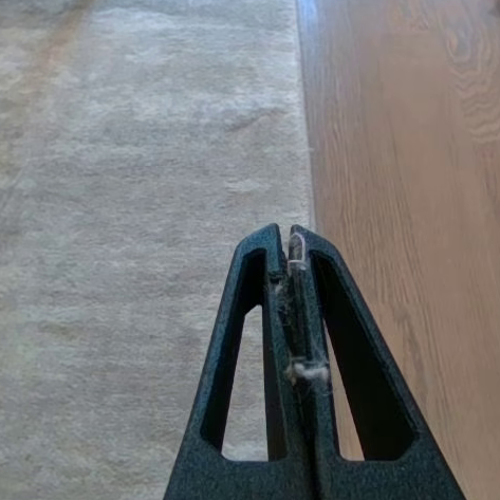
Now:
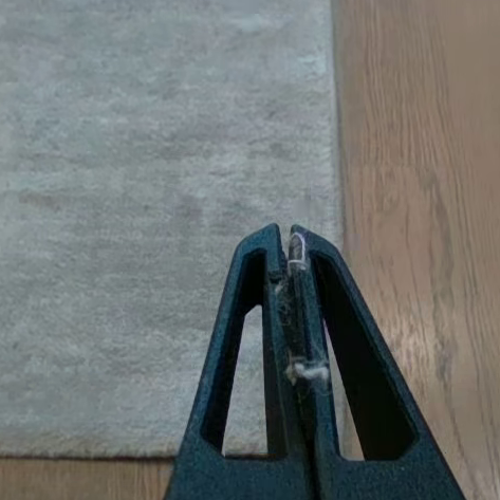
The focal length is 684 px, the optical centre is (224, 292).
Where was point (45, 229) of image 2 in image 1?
[61, 355]
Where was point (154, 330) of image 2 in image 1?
[156, 444]
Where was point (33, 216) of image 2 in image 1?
[50, 343]
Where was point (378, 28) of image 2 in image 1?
[352, 191]
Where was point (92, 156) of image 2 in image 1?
[105, 293]
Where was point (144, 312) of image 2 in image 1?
[147, 428]
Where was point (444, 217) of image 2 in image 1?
[416, 346]
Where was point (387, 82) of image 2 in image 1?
[361, 234]
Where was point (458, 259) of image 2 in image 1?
[430, 383]
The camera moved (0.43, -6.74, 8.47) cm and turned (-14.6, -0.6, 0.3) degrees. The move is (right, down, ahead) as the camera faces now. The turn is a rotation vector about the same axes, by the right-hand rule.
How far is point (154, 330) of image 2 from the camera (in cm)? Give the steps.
Match in image 1: (156, 444)
Lens distortion: small
Corrected for the turn = (156, 444) rotated by (14.6, 0.6, -0.3) degrees = (165, 268)
Parallax in y = 268 − 330 = -62 px
Pixels from centre = 268 − 292 = -24 px
Depth = (focal length × move down − pixels from centre × move ahead) / parallax = (684 × (-6.74) − (-24) × 8.47) / (-62) = (-4610.16 − (-203.28)) / (-62) = -4406.88 / (-62) = 71.1 cm
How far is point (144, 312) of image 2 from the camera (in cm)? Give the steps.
Match in image 1: (147, 428)
Lens distortion: small
Corrected for the turn = (147, 428) rotated by (14.6, 0.6, -0.3) degrees = (156, 252)
Parallax in y = 252 − 312 = -60 px
Pixels from centre = 252 − 292 = -40 px
Depth = (focal length × move down − pixels from centre × move ahead) / parallax = (684 × (-6.74) − (-40) × 8.47) / (-60) = (-4610.16 − (-338.8)) / (-60) = -4271.36 / (-60) = 71.2 cm
